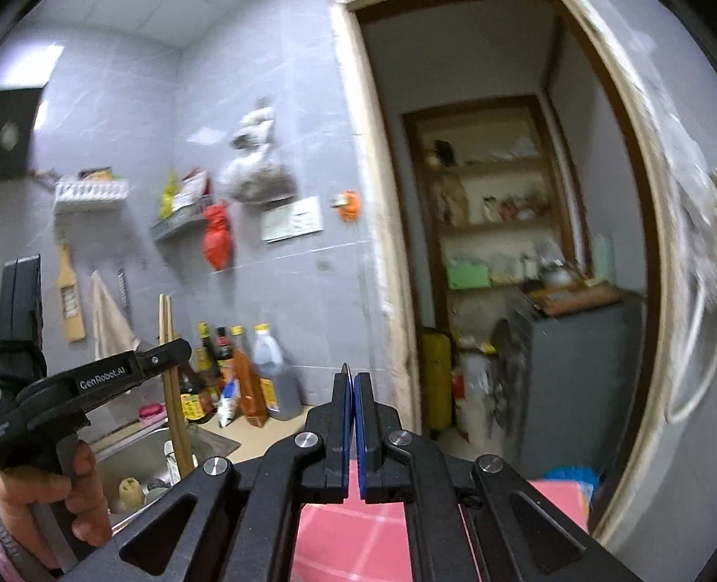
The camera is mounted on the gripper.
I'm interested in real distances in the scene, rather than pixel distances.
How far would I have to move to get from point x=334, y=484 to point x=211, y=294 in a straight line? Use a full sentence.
The segment joining point x=334, y=484 and point x=211, y=294 has a length of 92.2cm.

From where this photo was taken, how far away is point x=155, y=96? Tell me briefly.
From the viewpoint of this photo, point x=155, y=96 is 75.1cm away.

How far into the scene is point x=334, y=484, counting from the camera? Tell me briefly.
The image puts point x=334, y=484 at a depth of 6.5cm.

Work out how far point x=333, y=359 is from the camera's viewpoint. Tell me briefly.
The distance between the lens and point x=333, y=359 is 70.0cm.

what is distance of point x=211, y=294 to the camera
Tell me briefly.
The camera sees point x=211, y=294 at a depth of 85.8cm.

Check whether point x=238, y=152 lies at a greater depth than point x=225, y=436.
yes

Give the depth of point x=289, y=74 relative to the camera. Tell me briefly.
Point x=289, y=74 appears at a camera distance of 63.6cm.

